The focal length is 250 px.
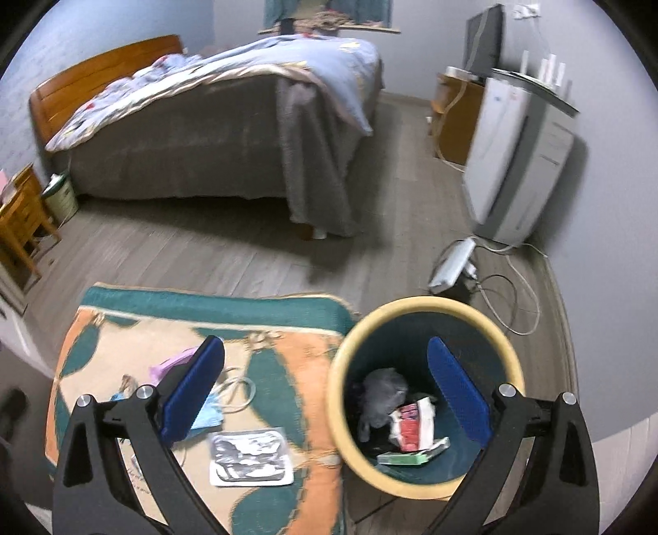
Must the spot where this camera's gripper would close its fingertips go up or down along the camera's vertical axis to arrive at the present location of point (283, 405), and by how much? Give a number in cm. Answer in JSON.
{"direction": "down", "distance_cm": 12.0}

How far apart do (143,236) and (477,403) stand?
3.527 ft

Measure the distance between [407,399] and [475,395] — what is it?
37.8 cm

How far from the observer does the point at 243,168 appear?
2.068ft

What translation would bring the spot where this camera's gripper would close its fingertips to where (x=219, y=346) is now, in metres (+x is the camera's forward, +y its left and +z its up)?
(-0.026, 0.049, 0.002)

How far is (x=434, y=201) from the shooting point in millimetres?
938

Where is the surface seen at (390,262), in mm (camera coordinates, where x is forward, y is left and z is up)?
(724, -190, 20)

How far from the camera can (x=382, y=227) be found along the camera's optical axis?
2.698ft

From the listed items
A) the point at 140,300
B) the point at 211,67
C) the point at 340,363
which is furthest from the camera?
the point at 211,67

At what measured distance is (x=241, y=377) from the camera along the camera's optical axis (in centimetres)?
28.1

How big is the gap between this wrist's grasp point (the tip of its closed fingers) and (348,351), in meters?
0.159

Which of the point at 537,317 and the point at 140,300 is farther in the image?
the point at 537,317

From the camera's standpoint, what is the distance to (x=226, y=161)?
62.6cm

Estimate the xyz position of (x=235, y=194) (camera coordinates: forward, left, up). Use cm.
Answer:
(71.1, 27.3, 22.6)

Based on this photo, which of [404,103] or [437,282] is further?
[404,103]

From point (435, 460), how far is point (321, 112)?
28.62 inches

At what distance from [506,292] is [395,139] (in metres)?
1.151

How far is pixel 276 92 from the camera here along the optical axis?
47.9cm

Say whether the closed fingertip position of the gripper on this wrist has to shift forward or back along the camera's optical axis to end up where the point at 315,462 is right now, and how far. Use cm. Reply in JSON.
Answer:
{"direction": "forward", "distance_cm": 8.4}

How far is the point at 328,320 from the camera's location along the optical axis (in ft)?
1.100

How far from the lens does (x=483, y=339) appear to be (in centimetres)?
29.8

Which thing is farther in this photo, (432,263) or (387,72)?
(387,72)

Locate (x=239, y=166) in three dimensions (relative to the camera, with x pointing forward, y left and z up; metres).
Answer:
(0.626, 0.235, 0.283)

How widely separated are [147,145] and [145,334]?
28.68 inches

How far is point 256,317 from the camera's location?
1.076ft

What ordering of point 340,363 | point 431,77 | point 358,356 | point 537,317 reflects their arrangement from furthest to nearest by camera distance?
point 431,77 > point 537,317 > point 358,356 > point 340,363

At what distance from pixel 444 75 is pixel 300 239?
118.4 cm
